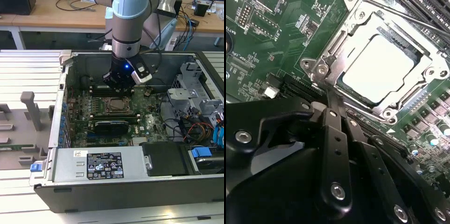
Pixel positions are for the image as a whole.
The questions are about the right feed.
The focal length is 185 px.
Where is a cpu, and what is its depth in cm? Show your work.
Location: (379, 70)
Edges: (360, 94), (397, 47)
Size in the image = √((397 − 360)² + (94 − 47)²) = 60 px
Real size ≈ 4.4 cm
Depth = focal length × real size / size in the image = 185 × 4.4 / 60 = 13.6 cm
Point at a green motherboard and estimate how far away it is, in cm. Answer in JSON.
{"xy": [277, 42], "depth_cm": 14.2}
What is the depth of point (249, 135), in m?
0.073
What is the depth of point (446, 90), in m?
0.156
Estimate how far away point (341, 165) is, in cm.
7.6
